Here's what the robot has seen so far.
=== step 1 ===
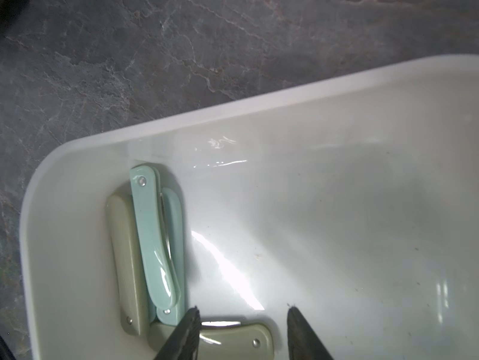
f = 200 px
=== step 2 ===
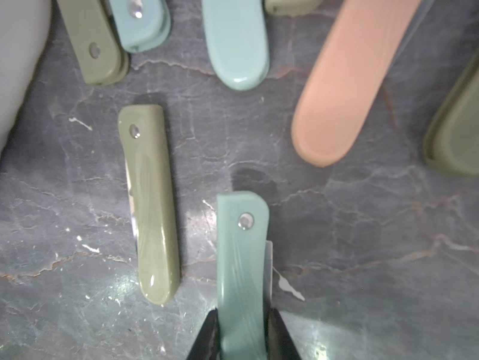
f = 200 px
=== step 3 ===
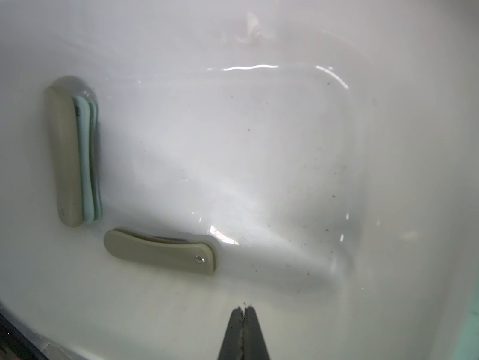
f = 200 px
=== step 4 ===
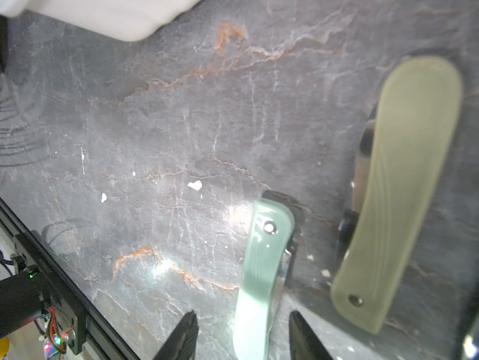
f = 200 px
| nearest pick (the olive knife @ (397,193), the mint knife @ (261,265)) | The olive knife |
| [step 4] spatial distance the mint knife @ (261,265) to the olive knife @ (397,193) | 2.7 in |
